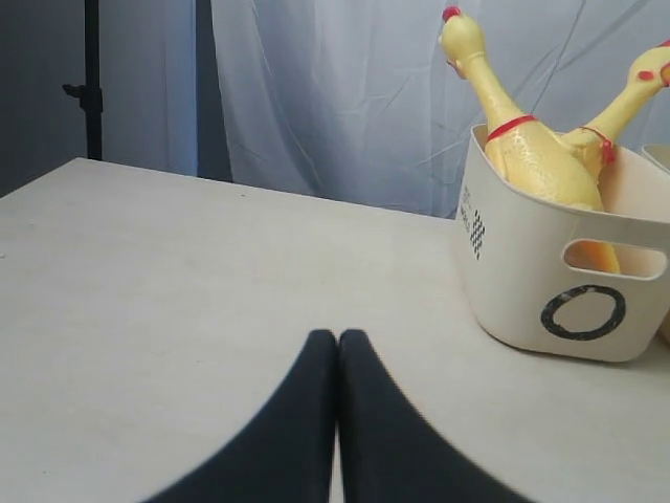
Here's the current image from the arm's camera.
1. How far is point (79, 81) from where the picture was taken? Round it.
Depth: 0.86 m.
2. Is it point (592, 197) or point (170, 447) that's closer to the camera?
Looks like point (170, 447).
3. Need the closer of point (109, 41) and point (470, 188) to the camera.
Point (470, 188) is the nearer one.
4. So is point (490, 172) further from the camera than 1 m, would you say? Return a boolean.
false
